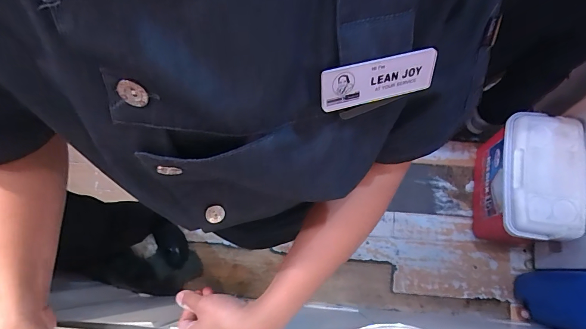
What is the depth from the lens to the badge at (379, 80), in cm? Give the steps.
Opposite edges: (321, 92), (434, 67)
Actual size across the view ≈ 7.3 cm
Size in pixels = √((434 - 321)² + (92 - 67)²) = 116 px
Focal length ≈ 360 px
Distance = focal length × actual size / size in pixels = 360 × 7.3 / 116 = 22.7 cm
